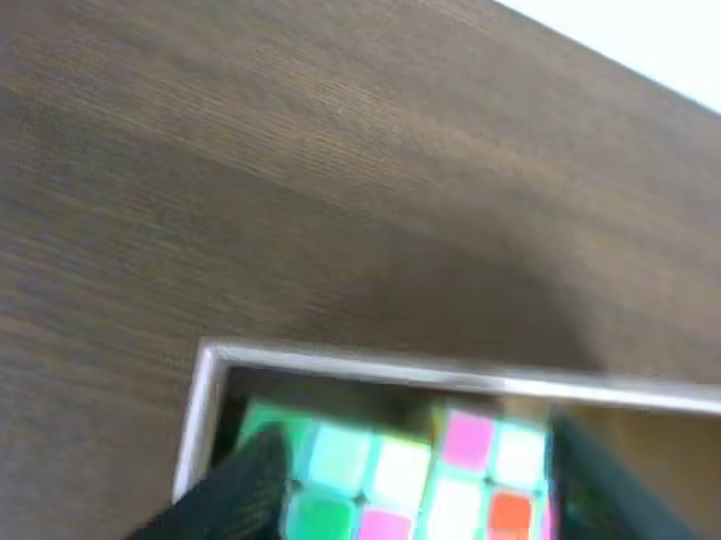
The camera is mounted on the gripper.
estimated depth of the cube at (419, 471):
14.6 cm
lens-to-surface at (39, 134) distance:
19.9 cm
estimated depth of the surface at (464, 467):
14.8 cm
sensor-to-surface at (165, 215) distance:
20.3 cm
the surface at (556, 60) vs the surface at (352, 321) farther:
the surface at (556, 60)
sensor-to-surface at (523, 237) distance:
23.6 cm
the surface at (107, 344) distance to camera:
18.9 cm
